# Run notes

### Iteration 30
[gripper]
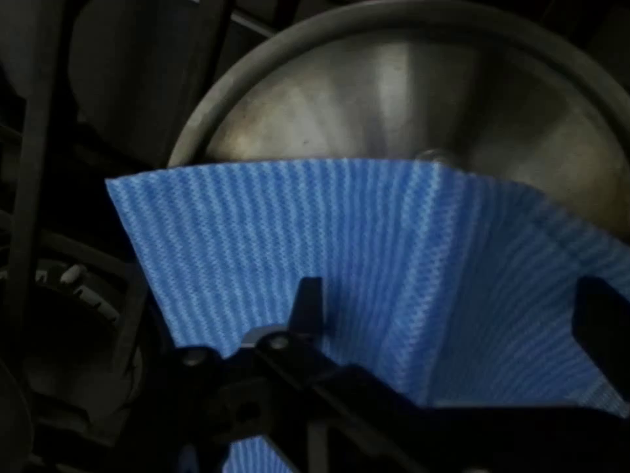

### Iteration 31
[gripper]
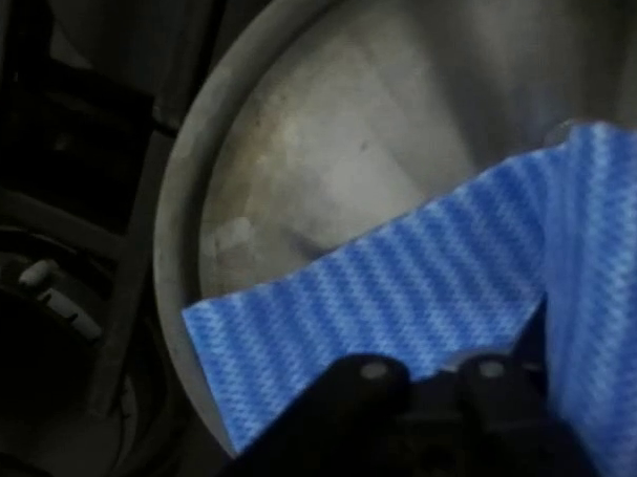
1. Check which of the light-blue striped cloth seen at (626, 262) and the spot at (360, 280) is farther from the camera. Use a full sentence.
Seen from the camera, of the light-blue striped cloth seen at (626, 262) and the spot at (360, 280) the further one is the spot at (360, 280).
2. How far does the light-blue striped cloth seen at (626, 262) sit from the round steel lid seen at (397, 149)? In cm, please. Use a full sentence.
A string stretched from the round steel lid seen at (397, 149) to the light-blue striped cloth seen at (626, 262) would measure 7 cm.
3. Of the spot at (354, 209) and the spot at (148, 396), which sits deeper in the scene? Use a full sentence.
Between the spot at (354, 209) and the spot at (148, 396), the greater distance from the camera belongs to the spot at (148, 396).
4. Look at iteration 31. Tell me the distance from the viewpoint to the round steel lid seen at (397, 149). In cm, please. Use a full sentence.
The round steel lid seen at (397, 149) is at a depth of 19 cm.
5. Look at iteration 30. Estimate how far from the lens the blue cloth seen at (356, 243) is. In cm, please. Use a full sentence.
The blue cloth seen at (356, 243) lies at roughly 15 cm from the camera.
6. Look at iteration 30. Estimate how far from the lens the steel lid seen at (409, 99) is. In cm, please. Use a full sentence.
In camera coordinates, the steel lid seen at (409, 99) has a depth of 16 cm.
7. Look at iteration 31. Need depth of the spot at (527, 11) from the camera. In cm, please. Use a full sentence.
The spot at (527, 11) is at a depth of 17 cm.
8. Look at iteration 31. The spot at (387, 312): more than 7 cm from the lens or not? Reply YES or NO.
YES
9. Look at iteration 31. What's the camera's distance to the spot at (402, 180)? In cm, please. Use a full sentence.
From the lens, the spot at (402, 180) is about 19 cm away.
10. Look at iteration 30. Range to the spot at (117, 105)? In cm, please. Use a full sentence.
The estimated depth of the spot at (117, 105) from the camera is 21 cm.
